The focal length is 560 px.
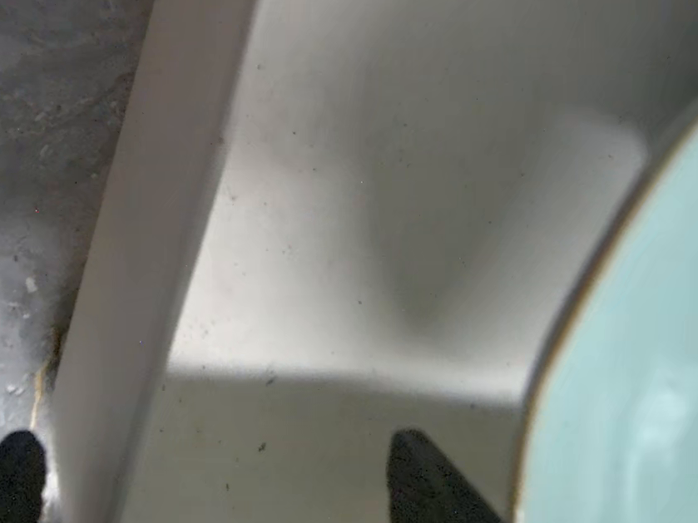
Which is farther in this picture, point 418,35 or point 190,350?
point 418,35

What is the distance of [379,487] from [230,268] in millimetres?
104

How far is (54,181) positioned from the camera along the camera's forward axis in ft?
0.44

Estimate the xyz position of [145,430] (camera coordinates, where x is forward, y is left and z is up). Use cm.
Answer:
(8.2, 3.0, -2.3)

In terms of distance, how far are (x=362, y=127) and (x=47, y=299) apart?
111 millimetres

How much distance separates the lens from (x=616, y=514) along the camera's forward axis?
0.459 ft

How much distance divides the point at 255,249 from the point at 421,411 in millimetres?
97

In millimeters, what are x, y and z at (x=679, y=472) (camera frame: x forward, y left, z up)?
(145, -65, -38)

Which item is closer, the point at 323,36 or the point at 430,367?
the point at 323,36

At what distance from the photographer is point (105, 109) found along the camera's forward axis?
137 mm

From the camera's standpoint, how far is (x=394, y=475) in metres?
0.11

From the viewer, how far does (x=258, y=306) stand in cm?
18.0

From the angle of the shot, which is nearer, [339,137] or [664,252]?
[664,252]

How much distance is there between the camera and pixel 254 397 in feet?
0.61

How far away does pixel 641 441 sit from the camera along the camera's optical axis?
0.460 ft

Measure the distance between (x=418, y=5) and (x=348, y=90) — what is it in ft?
0.13

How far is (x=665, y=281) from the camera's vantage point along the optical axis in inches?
4.81

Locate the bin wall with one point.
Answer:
(168, 108)
